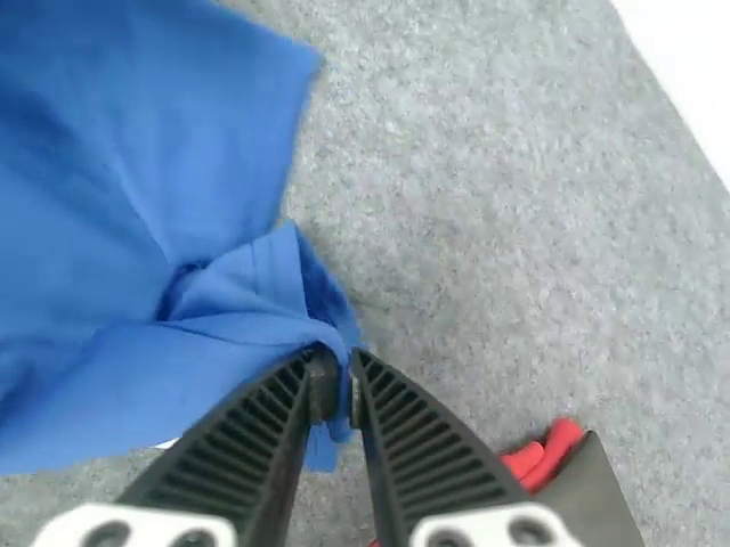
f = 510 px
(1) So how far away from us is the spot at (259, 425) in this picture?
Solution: The distance between the lens and the spot at (259, 425) is 0.099 m.
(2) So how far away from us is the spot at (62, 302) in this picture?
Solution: The distance between the lens and the spot at (62, 302) is 0.184 m.
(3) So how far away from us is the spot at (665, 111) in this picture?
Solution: The distance between the lens and the spot at (665, 111) is 0.370 m.
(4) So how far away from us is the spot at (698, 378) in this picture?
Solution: The distance between the lens and the spot at (698, 378) is 0.389 m.
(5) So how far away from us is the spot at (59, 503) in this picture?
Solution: The distance between the lens and the spot at (59, 503) is 0.202 m.
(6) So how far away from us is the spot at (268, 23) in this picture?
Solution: The distance between the lens and the spot at (268, 23) is 0.236 m.
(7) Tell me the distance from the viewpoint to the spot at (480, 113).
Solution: The estimated depth of the spot at (480, 113) from the camera is 0.293 m.
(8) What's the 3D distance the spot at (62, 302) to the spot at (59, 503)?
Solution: As the crow flies, the spot at (62, 302) to the spot at (59, 503) is 0.083 m.
